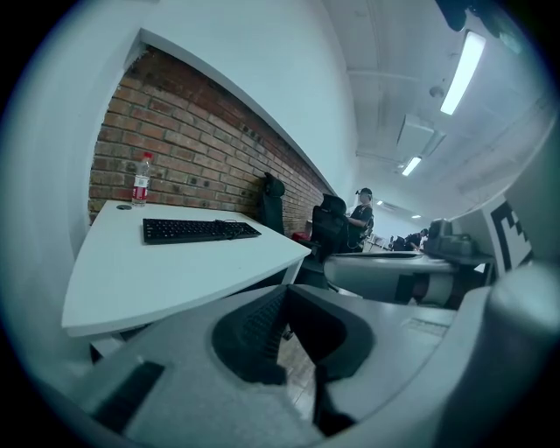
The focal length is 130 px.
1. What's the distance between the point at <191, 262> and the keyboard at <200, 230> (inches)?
About 6 inches, straight-line.
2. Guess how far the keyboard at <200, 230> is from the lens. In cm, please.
That's 40 centimeters.
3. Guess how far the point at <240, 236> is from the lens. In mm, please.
505 millimeters, roughly.
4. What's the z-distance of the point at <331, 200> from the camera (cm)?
Its depth is about 135 centimeters.
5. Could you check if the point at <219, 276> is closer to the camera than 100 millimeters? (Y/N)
N
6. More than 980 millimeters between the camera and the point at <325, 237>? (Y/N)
Y
